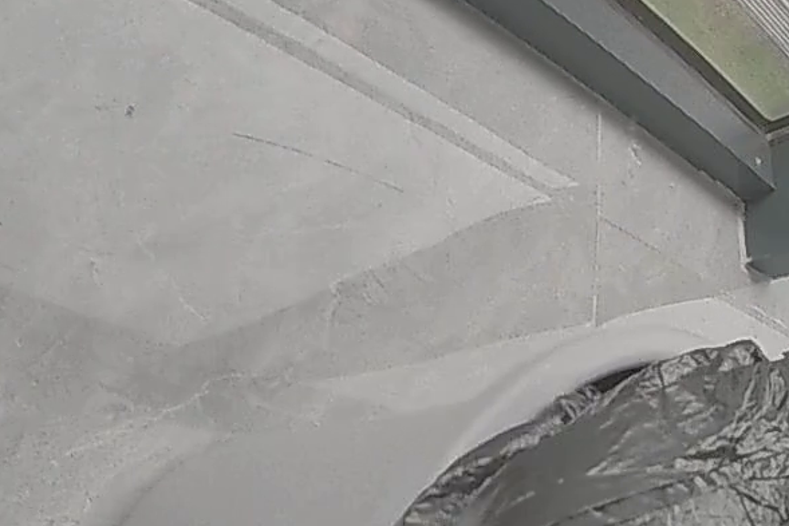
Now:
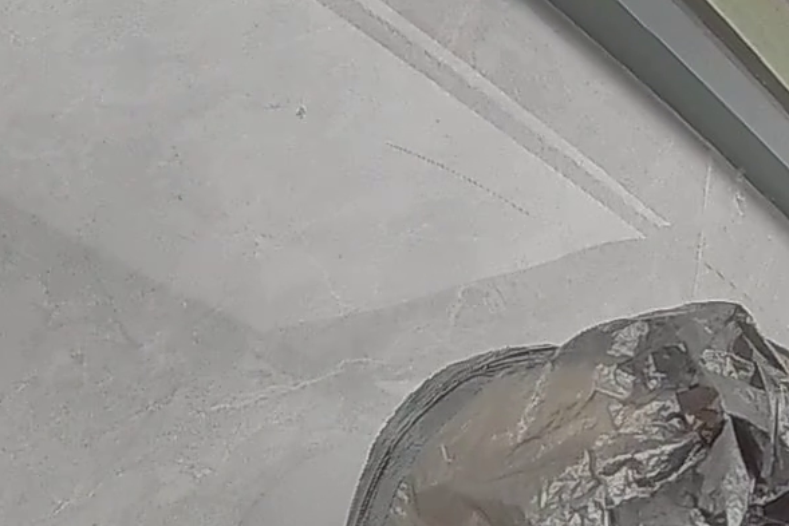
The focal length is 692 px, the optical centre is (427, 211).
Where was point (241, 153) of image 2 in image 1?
[66, 165]
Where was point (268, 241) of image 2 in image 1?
[107, 260]
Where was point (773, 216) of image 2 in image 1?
[675, 166]
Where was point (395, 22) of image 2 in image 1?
[233, 1]
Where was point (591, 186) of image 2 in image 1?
[472, 157]
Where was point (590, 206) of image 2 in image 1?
[473, 178]
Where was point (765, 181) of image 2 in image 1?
[662, 131]
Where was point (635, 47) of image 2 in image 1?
[506, 3]
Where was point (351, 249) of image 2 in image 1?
[204, 257]
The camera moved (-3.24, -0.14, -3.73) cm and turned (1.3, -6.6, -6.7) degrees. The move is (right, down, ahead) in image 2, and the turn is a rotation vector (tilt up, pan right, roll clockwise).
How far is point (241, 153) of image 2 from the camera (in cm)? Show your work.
In image 1: (66, 165)
Lens distortion: too large to triangulate
Estimated depth ≈ 35.9 cm
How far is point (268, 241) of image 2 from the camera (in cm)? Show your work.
In image 1: (107, 260)
Lens distortion: too large to triangulate
Estimated depth ≈ 36.0 cm
